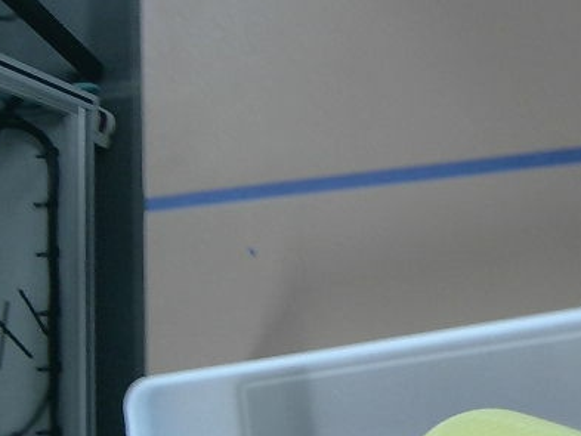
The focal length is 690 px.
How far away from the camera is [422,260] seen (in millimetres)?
414

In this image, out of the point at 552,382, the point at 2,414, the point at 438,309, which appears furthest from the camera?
the point at 2,414

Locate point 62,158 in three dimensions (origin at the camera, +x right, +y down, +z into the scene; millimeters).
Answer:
(-437, -114, 1377)

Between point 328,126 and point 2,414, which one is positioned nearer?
point 328,126

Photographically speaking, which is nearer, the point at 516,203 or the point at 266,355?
the point at 516,203

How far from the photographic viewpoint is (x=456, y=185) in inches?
16.19

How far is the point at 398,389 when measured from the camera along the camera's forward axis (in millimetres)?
408

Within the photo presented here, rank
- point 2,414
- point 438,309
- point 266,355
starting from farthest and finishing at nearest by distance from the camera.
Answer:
1. point 2,414
2. point 266,355
3. point 438,309

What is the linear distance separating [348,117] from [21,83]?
97.5 centimetres

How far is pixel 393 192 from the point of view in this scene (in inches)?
16.73

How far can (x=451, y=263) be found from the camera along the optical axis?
407mm

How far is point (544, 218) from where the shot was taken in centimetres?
39.0

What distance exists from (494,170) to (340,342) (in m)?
0.141

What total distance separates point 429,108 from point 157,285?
0.215 meters

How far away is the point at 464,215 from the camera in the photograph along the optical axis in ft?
1.337

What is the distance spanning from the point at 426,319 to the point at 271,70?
0.194 metres

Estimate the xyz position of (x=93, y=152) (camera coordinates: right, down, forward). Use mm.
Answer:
(-390, -130, 1415)

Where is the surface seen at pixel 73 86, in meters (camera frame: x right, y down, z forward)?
(-0.423, -0.258, 1.391)

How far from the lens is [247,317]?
0.450 metres

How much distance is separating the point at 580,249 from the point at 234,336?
0.222m

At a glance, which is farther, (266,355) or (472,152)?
(266,355)

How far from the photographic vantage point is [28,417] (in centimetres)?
132.9

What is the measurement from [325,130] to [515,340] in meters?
0.176
